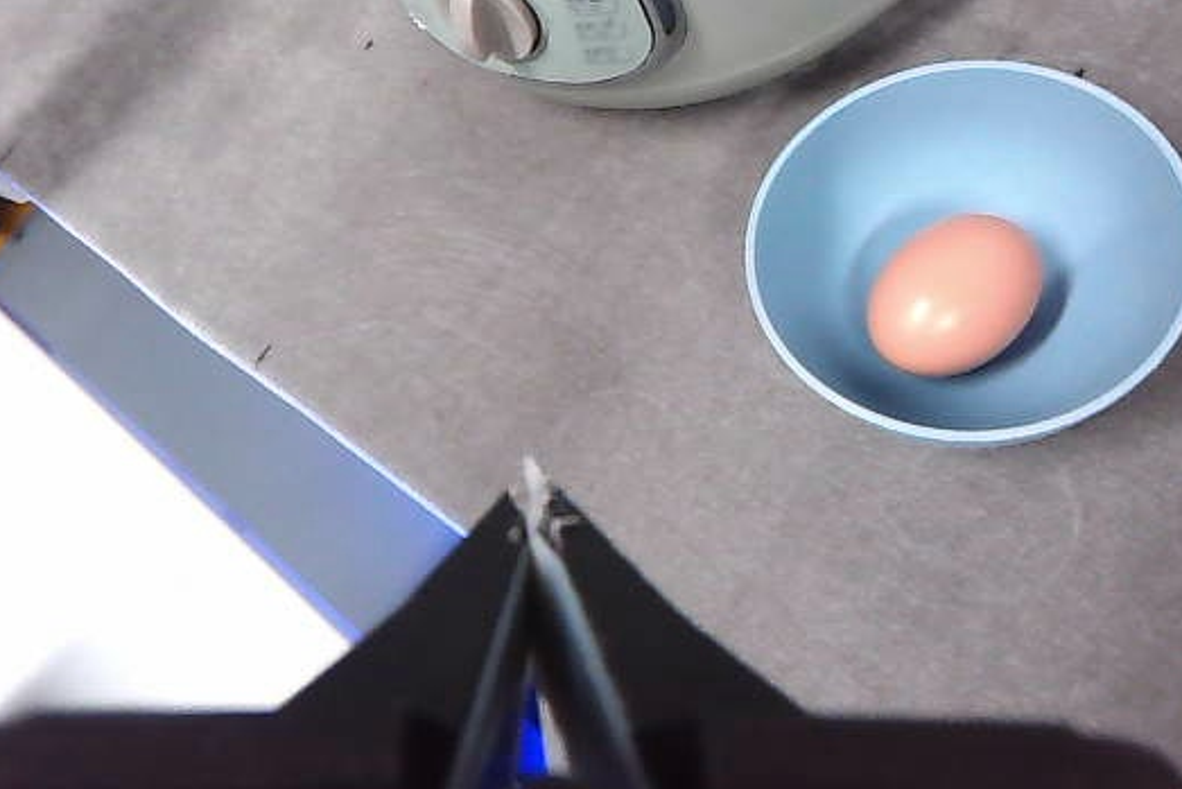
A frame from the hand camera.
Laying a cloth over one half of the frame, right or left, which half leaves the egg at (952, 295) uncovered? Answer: Left
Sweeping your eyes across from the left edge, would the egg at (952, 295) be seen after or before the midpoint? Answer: After
